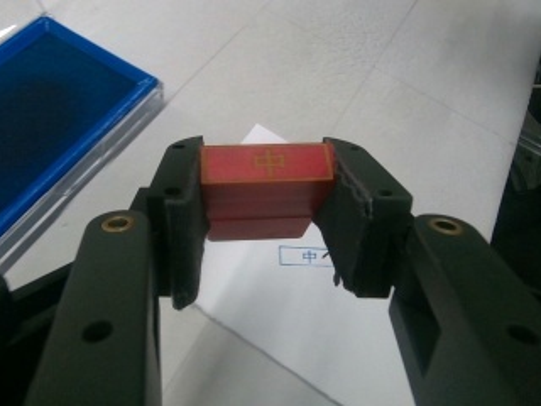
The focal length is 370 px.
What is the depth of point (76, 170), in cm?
18.1
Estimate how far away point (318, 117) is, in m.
0.229
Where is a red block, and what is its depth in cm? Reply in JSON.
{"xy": [267, 181], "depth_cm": 8.1}
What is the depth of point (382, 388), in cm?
16.2
